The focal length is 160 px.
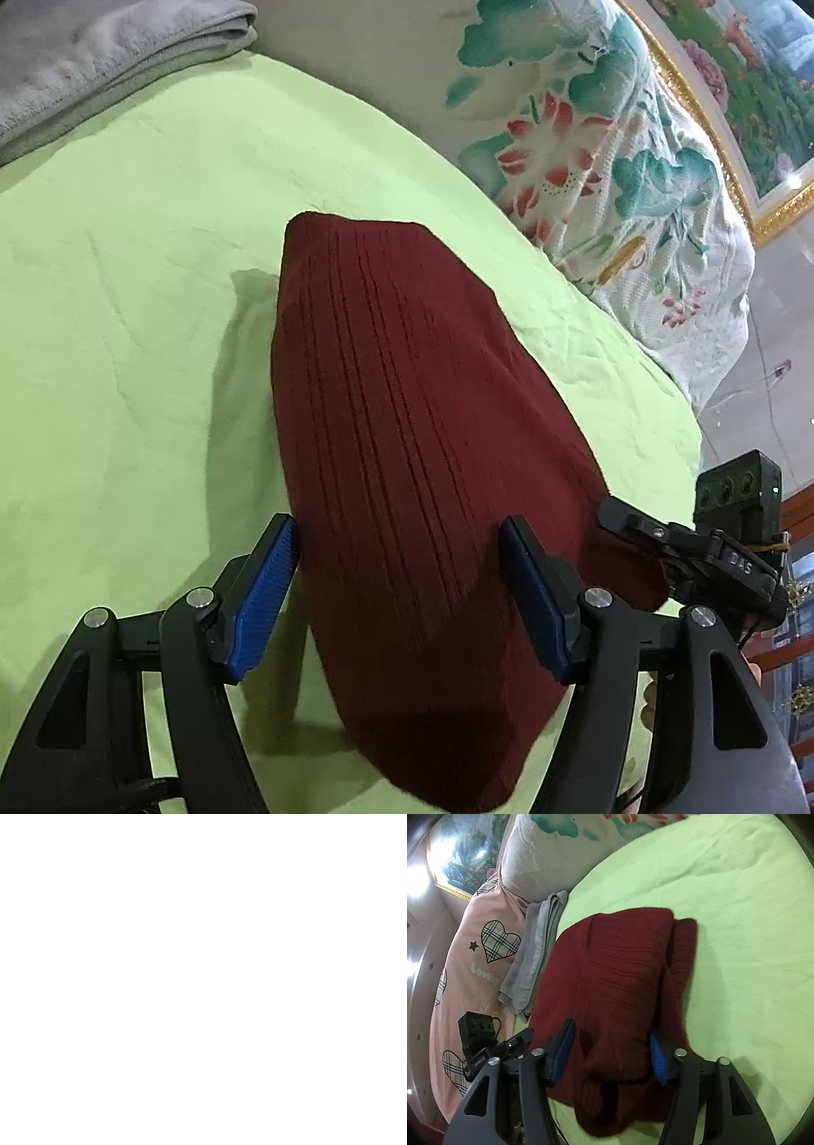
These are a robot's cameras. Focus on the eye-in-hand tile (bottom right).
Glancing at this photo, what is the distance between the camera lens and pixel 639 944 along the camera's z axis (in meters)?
0.136

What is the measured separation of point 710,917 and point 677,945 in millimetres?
61

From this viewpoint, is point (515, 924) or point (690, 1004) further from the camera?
point (515, 924)

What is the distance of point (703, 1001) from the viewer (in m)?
0.126

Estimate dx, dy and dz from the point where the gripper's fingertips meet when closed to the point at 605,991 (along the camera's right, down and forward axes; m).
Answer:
(-0.004, -0.029, 0.000)

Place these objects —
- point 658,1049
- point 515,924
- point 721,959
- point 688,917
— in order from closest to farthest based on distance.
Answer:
point 658,1049 → point 721,959 → point 688,917 → point 515,924

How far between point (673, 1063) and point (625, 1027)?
0.154 ft

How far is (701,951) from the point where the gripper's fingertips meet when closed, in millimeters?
119

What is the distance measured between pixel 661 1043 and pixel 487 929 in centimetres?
73.8

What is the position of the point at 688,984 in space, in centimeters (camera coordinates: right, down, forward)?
(8.1, 0.3, 14.3)

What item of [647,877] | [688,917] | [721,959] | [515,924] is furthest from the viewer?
[515,924]

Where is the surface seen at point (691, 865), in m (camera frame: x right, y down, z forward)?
(0.128, -0.178, 0.165)

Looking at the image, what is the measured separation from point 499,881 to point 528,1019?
2.255 ft

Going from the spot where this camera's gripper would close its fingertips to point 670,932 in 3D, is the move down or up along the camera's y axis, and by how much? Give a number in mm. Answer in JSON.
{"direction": "up", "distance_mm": 86}

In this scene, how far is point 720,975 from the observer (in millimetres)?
120

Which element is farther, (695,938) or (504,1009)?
(504,1009)

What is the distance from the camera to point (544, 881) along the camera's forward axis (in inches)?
18.68

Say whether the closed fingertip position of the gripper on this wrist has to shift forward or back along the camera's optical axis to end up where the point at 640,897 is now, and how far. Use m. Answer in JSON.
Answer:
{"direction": "forward", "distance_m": 0.103}

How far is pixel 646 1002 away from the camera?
4.59 inches

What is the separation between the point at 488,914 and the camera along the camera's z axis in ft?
1.644

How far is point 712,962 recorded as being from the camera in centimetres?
12.9

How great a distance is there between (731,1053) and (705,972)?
0.268 ft

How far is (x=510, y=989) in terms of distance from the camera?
57.7cm

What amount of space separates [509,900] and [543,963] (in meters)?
0.423

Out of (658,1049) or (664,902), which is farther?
(664,902)

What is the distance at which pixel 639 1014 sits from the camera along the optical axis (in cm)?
11.3

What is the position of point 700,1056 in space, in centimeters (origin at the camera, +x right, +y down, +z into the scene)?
(8.2, 6.6, 10.9)
